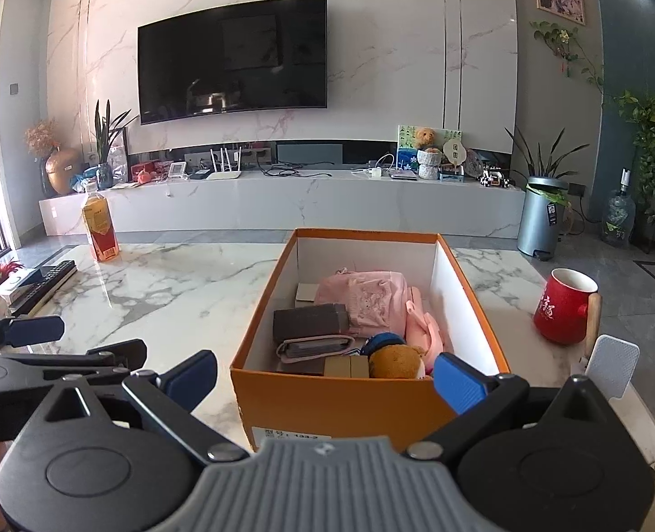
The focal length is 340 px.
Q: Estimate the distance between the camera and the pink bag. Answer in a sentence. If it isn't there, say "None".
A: Along the camera's viewing axis, the pink bag is 429 millimetres out.
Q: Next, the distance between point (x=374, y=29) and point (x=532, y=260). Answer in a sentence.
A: The distance separating point (x=374, y=29) and point (x=532, y=260) is roughly 1582 millimetres.
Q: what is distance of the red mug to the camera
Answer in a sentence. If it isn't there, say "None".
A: The depth of the red mug is 385 millimetres.
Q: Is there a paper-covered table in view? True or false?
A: false
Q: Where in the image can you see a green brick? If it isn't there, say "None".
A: None
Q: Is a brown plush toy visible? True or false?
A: true
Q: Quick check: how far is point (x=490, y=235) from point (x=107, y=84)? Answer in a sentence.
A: The vector from point (x=490, y=235) to point (x=107, y=84) has a length of 2752 millimetres.
